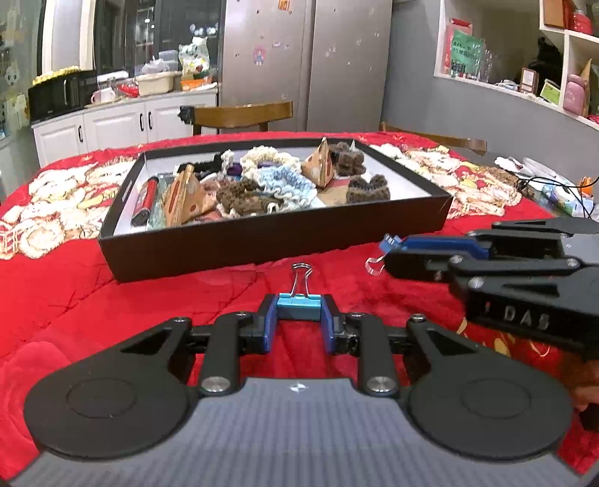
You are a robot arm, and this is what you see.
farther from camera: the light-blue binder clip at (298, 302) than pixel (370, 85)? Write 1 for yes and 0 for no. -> 0
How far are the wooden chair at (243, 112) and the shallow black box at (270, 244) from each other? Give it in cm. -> 98.2 centimetres
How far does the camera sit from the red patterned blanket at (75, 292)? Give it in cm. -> 16.3 centimetres
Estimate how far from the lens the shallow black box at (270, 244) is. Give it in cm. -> 20.8 centimetres
